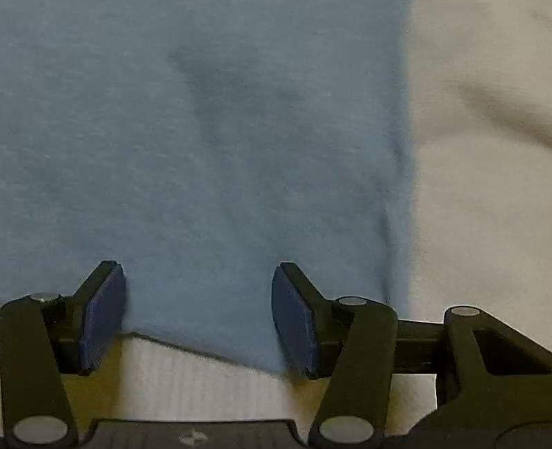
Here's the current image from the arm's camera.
(1) how far away is the spot at pixel <440, 137> from the camera in this shot
I need it in inches.
Solution: 6.7 inches.
(2) Estimate the distance from the camera to the spot at pixel <237, 75>. I need it in inches.
Solution: 5.9 inches.
(3) what is distance of the spot at pixel <320, 253> to the camera
I need it in inches.
Solution: 5.8 inches.
(4) How far from the camera would you say the spot at pixel <212, 74> is (inches)?
Solution: 5.9 inches.
(5) Estimate the extra distance from the camera to the spot at pixel <67, 147> compared with the spot at pixel <340, 333>. I need it in inches.
Solution: 1.9 inches.
(6) From where this photo was taken, how far away is the spot at pixel <158, 345> (inches)?
Solution: 5.4 inches.
(7) Distance, the spot at pixel <67, 147> to the spot at pixel <440, 137> (inches)?
Solution: 4.8 inches.
